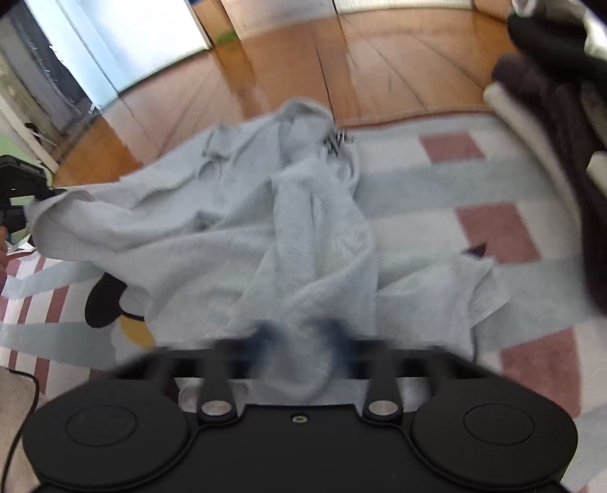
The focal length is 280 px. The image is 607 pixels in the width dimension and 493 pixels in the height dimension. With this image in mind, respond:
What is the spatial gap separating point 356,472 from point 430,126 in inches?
14.34

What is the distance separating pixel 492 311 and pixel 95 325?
0.407 metres

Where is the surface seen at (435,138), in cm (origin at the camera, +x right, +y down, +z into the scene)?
(16.1, -14.5, 28.2)

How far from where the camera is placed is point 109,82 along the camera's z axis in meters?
1.206

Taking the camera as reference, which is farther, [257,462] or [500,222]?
[500,222]

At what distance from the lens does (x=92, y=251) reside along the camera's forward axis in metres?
0.228

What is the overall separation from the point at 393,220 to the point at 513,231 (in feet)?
0.369

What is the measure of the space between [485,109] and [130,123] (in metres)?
0.993

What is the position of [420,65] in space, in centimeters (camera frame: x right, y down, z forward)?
(25.9, -41.4, 45.2)

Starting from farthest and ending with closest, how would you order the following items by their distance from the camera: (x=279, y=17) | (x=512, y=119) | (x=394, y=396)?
(x=279, y=17)
(x=512, y=119)
(x=394, y=396)

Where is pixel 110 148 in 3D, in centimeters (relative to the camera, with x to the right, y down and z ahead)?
(-58.4, -35.9, 70.4)

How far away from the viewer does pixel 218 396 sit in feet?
0.200

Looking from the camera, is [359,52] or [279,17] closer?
[359,52]

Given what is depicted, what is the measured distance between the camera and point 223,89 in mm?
623

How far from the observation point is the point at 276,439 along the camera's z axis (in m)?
0.049

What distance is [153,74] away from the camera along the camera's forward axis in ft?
3.976

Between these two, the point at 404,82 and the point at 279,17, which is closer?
the point at 404,82

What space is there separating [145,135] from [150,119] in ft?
0.380

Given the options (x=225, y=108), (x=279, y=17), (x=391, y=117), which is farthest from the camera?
(x=279, y=17)

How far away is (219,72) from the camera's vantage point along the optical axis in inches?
29.13

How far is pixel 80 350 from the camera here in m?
0.276

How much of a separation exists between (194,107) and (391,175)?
1.900 ft

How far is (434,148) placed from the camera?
0.274 meters
